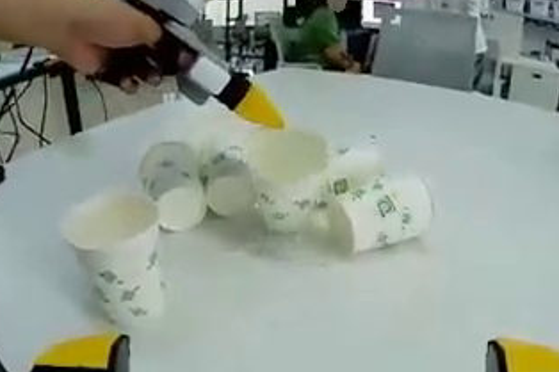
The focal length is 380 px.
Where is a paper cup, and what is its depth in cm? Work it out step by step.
Location: (383, 212)
Edge pixels: (330, 227), (429, 197)
Apparent span = √((429 − 330)² + (227 − 197)²) = 103 px
Physical span ≈ 9.5 cm
Distance = focal length × physical span / apparent span = 380 × 9.5 / 103 = 35.0 cm
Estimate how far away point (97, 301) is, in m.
0.26
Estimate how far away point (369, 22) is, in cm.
301.3
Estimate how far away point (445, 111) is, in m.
0.84
